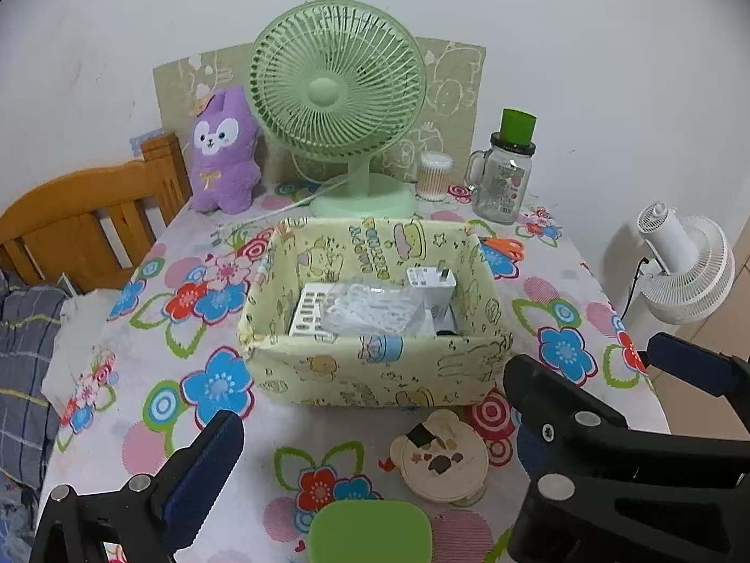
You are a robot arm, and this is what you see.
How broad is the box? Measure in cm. 19.9
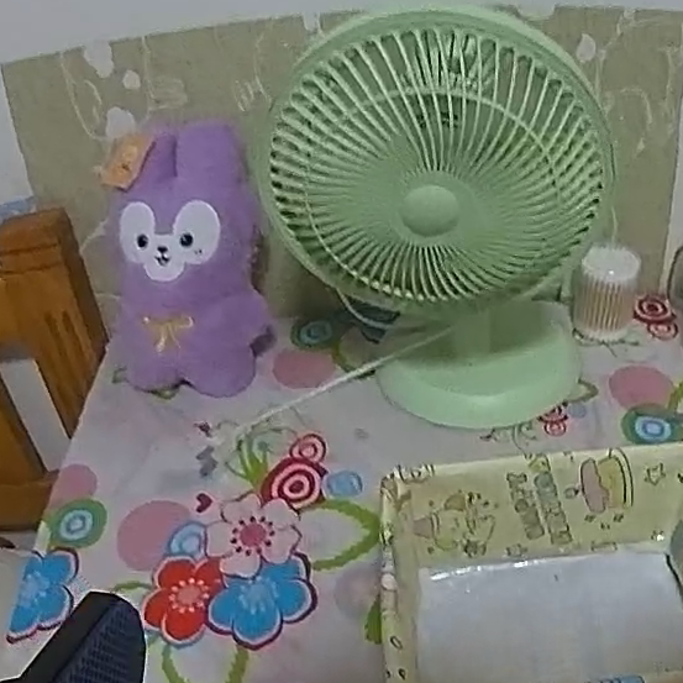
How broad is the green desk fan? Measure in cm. 21.7
